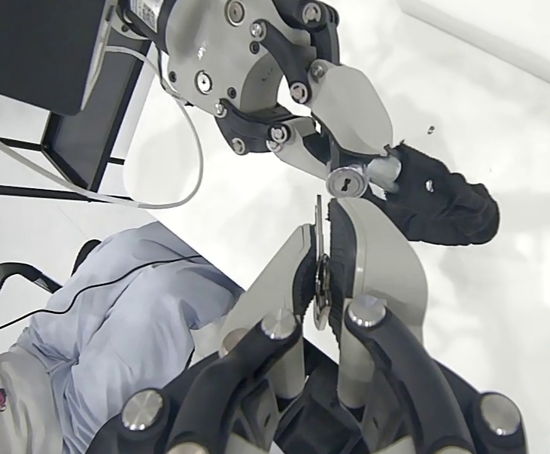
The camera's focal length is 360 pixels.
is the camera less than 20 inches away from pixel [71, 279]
No
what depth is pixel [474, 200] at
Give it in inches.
7.3
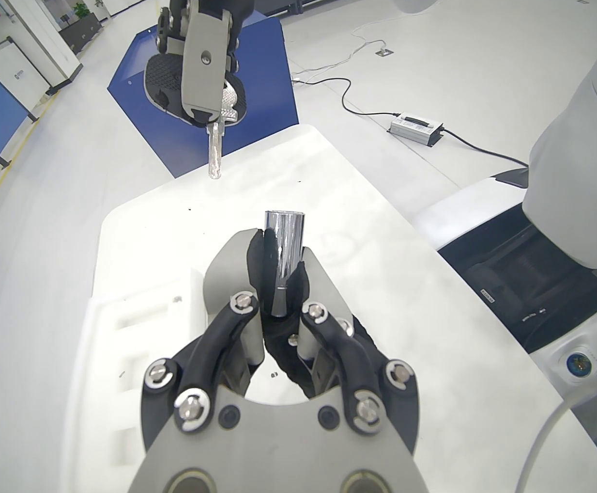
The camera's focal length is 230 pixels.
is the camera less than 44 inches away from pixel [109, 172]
No
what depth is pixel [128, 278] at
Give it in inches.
17.2
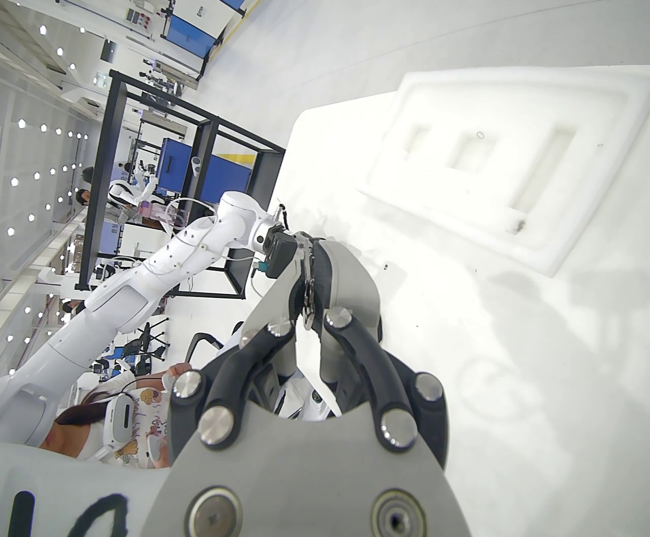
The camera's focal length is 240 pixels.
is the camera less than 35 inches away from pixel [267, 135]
No
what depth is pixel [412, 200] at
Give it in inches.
13.5
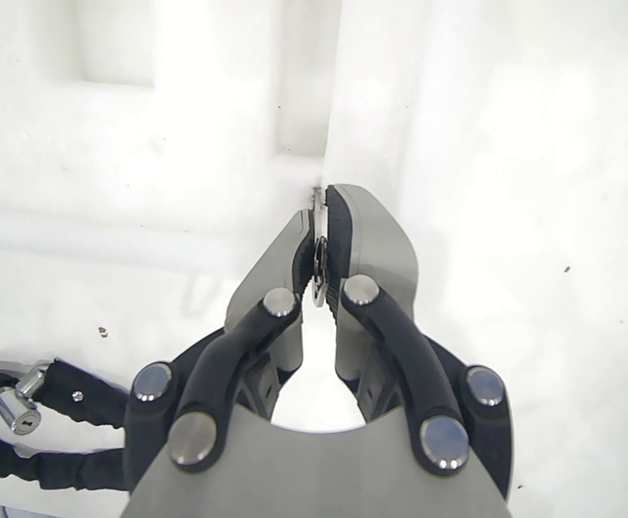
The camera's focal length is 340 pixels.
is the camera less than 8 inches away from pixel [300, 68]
Yes
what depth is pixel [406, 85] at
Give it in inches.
4.5
